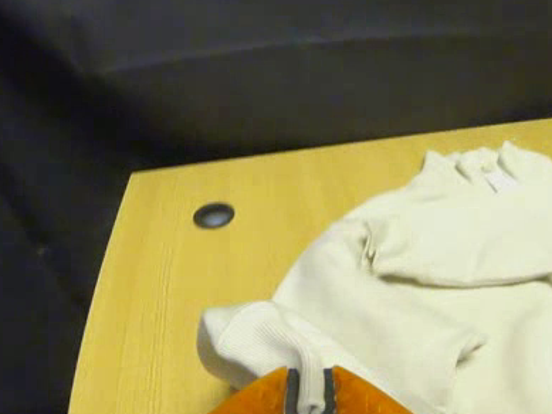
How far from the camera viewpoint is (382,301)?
370 mm

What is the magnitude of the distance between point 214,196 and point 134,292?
0.654 ft

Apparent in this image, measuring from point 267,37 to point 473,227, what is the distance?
38.0cm

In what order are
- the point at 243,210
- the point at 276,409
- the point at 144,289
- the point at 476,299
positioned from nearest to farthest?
the point at 276,409 → the point at 476,299 → the point at 144,289 → the point at 243,210

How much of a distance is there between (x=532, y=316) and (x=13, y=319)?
2.473 ft

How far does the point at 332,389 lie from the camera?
0.128m

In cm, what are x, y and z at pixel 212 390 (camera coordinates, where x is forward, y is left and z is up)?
(35.7, 5.7, -17.8)

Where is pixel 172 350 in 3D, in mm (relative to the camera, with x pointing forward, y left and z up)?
(398, 98, -153)

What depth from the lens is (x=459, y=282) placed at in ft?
1.281

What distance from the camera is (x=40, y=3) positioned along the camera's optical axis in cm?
49.1

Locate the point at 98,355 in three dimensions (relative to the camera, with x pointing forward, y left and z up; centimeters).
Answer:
(40.1, 17.5, -16.5)

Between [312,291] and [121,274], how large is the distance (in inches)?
8.97

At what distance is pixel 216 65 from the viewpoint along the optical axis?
0.589 metres

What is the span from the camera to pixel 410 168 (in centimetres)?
60.9

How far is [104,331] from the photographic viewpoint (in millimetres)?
427

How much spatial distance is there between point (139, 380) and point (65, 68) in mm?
467

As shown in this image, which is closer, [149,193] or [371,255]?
[371,255]

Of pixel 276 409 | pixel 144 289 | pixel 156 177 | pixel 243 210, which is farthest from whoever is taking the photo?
pixel 156 177

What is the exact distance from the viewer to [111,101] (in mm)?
606

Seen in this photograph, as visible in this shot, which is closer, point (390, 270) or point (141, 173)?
point (390, 270)

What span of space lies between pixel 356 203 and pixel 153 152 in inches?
12.64

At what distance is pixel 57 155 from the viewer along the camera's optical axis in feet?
2.121

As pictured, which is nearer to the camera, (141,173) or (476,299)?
(476,299)
